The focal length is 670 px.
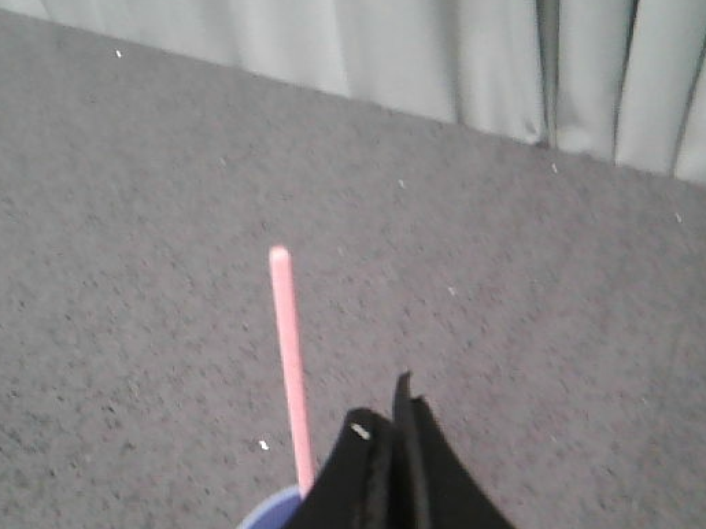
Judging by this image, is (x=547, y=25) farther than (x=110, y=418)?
Yes

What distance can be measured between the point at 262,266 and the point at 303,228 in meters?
0.050

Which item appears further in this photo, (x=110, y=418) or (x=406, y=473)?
(x=110, y=418)

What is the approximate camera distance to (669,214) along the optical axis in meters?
0.536

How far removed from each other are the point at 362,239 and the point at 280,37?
261mm

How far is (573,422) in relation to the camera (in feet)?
1.353

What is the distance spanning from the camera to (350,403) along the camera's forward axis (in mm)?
431

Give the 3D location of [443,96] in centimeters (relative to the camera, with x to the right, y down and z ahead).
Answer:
(8.4, -15.5, 62.6)

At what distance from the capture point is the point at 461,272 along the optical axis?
504 millimetres

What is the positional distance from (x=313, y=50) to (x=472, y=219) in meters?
0.251

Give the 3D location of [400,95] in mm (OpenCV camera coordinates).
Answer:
(46, -162, 648)

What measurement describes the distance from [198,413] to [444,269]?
8.05 inches

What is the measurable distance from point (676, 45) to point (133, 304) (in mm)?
441

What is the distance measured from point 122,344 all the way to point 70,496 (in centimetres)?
10.9

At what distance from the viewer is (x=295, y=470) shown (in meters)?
0.402

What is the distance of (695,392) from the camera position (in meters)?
0.422

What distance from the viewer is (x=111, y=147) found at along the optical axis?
25.00 inches

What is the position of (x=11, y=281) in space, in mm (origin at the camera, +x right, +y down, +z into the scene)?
(-256, 13, 521)

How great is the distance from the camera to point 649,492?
37.9 cm

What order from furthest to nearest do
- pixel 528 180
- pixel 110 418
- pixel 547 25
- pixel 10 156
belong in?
1. pixel 10 156
2. pixel 528 180
3. pixel 547 25
4. pixel 110 418

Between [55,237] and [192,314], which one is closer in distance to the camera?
[192,314]

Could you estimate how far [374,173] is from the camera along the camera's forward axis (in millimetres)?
591

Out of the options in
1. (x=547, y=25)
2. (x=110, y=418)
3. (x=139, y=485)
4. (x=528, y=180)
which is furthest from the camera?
(x=528, y=180)
